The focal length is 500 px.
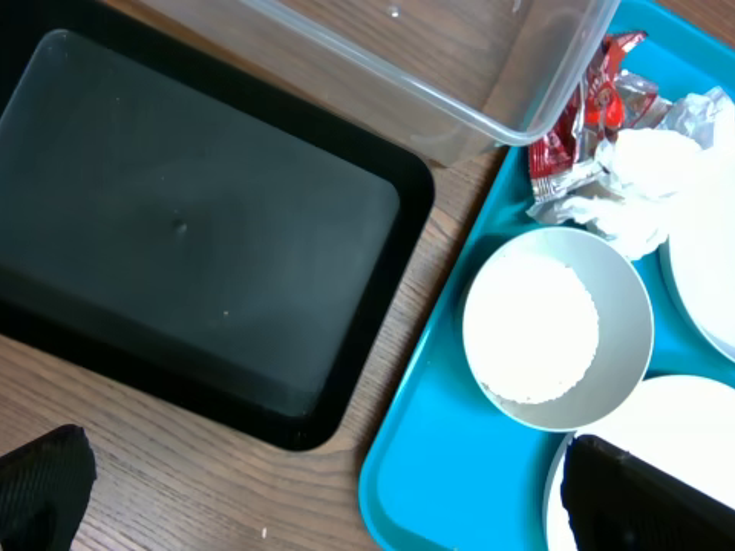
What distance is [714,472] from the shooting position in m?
0.368

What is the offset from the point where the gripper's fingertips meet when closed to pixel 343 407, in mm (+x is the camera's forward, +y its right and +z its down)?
(202, -6, 45)

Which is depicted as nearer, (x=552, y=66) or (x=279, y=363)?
(x=552, y=66)

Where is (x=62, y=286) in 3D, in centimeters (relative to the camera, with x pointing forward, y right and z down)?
(28.9, -18.7, 0.7)

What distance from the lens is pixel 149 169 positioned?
301 mm

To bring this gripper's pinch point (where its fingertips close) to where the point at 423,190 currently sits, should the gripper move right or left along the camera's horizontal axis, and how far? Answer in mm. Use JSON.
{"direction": "right", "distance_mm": 42}

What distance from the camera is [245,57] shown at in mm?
307

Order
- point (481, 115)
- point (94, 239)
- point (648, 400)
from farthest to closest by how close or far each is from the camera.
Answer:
point (648, 400), point (94, 239), point (481, 115)

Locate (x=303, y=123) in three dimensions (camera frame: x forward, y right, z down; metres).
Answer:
(0.311, -0.040, -0.096)

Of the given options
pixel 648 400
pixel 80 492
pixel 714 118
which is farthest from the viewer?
pixel 648 400

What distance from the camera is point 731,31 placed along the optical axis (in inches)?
15.41

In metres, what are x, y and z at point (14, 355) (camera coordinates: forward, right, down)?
(0.284, -0.214, 0.049)

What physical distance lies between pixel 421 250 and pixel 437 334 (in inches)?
2.23

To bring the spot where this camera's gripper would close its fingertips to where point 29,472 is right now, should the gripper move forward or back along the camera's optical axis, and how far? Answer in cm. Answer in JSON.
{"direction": "back", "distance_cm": 2.3}

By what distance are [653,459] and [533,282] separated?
0.506ft

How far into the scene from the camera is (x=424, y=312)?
33.5cm

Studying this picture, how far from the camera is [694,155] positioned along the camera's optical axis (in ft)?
1.063

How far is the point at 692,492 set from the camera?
7.3cm

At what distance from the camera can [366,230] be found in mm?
326

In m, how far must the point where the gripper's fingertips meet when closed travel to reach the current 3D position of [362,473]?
0.233

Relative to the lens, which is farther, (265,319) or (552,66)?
(265,319)

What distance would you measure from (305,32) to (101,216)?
0.169m

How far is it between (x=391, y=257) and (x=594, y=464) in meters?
0.238

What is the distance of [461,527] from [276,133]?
285 millimetres

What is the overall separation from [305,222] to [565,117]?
0.175m

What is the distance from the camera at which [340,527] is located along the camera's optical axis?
32.0cm

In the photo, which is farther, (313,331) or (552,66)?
(313,331)
